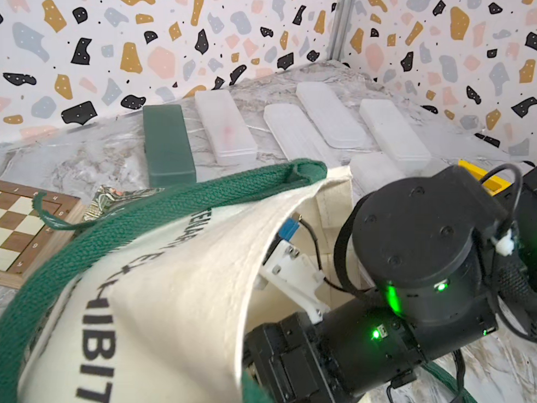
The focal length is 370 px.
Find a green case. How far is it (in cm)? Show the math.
Pixel: (167, 146)
Endpoints: (145, 148), (188, 142)
Span in pixels = sqrt((188 - 145)^2 + (148 - 142)^2) = 43 px
Physical span: about 6.7 cm
Distance = focal length * physical span / span in pixels = 370 * 6.7 / 43 = 57.7 cm
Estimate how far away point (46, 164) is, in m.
0.547
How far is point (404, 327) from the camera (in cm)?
22.3
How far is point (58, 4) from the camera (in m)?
0.538
